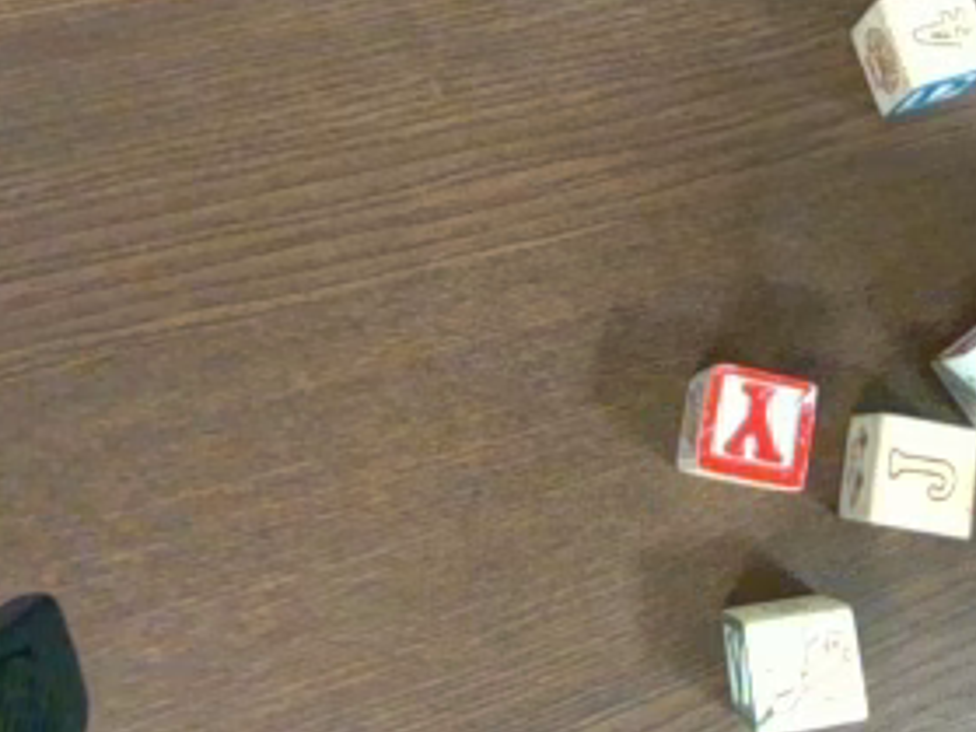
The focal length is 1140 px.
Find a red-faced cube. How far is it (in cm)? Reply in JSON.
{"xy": [746, 429], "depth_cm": 31.2}
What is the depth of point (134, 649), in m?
0.31
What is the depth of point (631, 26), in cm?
36.6
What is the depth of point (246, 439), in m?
0.32
